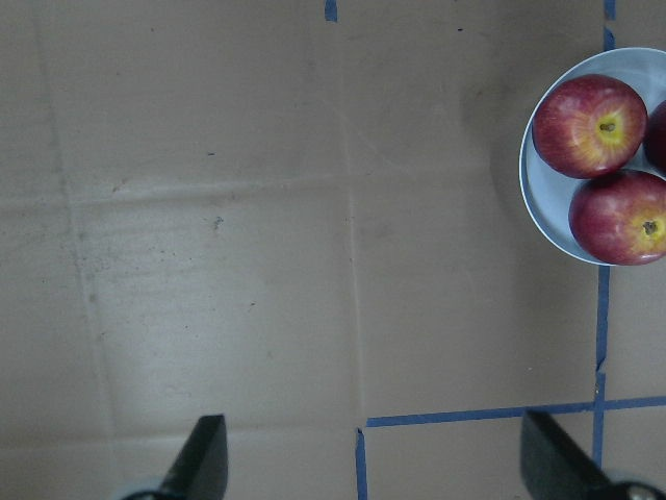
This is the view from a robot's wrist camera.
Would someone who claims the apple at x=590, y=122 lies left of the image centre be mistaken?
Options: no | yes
yes
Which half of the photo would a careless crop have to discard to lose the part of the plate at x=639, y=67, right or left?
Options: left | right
right
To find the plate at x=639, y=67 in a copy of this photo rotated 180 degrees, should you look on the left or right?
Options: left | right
left
